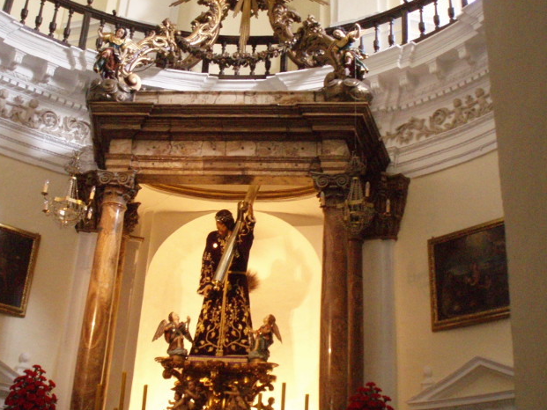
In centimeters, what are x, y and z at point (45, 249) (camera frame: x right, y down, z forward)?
(-267, 52, 857)

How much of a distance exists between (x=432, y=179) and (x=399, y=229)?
2.25ft

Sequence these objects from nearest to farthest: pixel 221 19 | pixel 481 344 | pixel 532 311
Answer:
pixel 532 311 → pixel 481 344 → pixel 221 19

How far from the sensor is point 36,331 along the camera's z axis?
828 cm

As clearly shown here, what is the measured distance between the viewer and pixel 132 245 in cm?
973

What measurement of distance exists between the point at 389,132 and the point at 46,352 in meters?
4.75

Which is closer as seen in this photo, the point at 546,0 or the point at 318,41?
the point at 546,0

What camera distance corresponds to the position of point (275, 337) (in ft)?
33.2

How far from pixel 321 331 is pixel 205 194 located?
3.50 metres

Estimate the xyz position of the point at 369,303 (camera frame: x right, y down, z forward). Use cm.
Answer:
(106, 109, 818)

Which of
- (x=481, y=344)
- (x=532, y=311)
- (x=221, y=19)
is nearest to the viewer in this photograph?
(x=532, y=311)

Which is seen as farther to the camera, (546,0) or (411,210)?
(411,210)

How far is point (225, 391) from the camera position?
26.1 feet

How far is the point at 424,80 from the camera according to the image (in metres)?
8.62

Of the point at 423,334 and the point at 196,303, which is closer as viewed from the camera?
the point at 423,334

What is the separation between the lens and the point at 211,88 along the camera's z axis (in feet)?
31.2

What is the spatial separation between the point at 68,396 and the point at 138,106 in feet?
10.7

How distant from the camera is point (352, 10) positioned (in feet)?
38.1

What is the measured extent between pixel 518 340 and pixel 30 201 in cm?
789

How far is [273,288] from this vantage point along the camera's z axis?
1040 centimetres

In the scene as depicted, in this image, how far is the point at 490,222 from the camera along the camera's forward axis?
763cm

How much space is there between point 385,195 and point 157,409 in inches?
164

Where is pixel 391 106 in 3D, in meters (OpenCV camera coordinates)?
(1.42, -1.18, 8.84)
